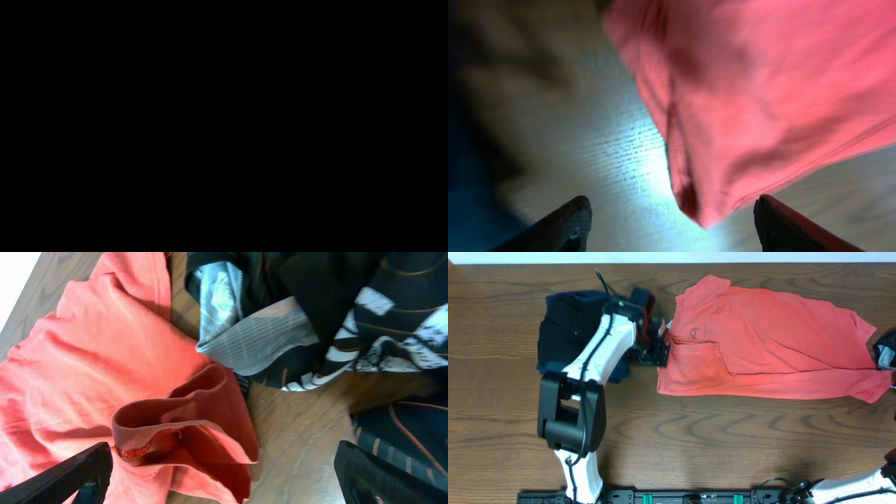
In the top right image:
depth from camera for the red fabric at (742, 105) 14.7 centimeters.
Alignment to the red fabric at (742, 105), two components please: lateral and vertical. Right: 4.5 centimeters and up: 2.0 centimeters.
